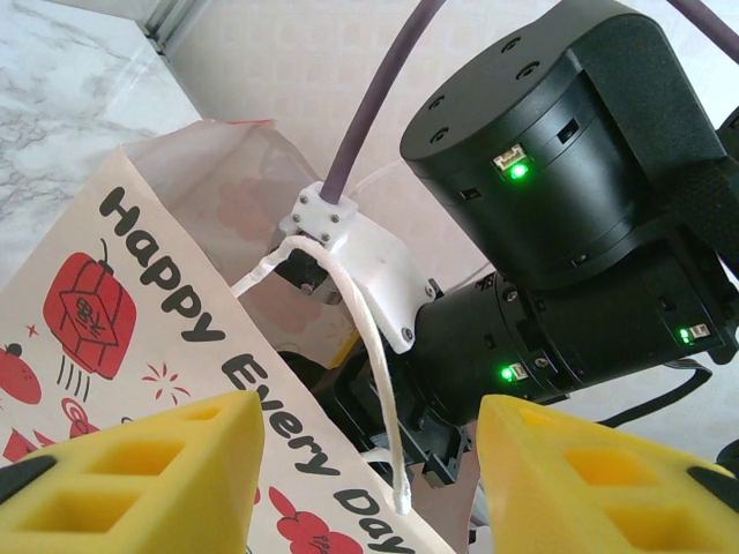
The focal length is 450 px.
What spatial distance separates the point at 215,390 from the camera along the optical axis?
0.19 metres

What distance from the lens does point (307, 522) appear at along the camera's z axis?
0.672 ft

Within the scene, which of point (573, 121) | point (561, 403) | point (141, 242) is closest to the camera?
point (573, 121)

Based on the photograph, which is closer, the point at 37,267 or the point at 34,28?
the point at 37,267

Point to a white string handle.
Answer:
(370, 346)

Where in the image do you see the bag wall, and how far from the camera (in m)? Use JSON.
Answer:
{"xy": [139, 300], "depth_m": 0.181}

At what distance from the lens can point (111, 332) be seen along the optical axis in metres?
0.19

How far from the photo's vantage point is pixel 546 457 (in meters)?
0.07

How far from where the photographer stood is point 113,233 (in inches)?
6.73

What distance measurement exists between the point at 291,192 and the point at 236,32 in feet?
1.74

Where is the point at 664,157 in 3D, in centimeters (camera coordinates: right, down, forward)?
(7.9, -3.1, 11.9)

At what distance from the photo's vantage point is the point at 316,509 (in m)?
0.20

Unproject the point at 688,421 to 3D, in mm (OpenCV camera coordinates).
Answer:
(422, 193, 588)

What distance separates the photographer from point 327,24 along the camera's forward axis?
614 mm

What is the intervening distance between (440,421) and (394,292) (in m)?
0.06

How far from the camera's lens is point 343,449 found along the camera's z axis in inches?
7.04

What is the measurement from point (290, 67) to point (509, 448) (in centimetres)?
67.9

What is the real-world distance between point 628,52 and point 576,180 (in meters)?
0.03

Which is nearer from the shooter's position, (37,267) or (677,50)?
(37,267)
